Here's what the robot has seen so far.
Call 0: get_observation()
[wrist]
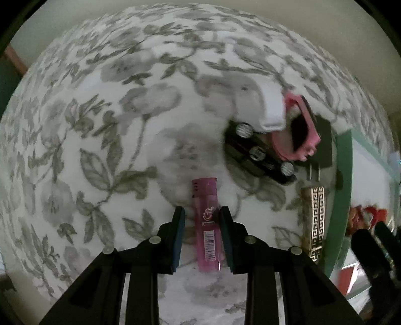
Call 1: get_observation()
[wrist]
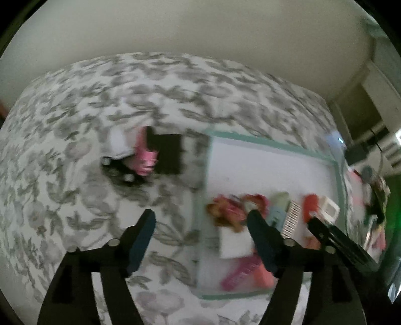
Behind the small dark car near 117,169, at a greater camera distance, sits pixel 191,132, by 2.7 in.
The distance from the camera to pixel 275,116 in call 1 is 11.3 in.
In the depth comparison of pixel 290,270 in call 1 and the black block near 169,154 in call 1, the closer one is pixel 290,270 in call 1.
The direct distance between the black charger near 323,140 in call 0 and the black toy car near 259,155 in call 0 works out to 3.2 in.
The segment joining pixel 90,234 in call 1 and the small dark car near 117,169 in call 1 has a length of 4.3 in.
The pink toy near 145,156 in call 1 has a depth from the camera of 7.2 in.
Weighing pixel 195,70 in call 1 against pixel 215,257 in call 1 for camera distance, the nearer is pixel 215,257 in call 1.
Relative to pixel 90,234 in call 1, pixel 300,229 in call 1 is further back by 1.6 in.
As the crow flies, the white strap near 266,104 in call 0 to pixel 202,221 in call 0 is 3.9 in.
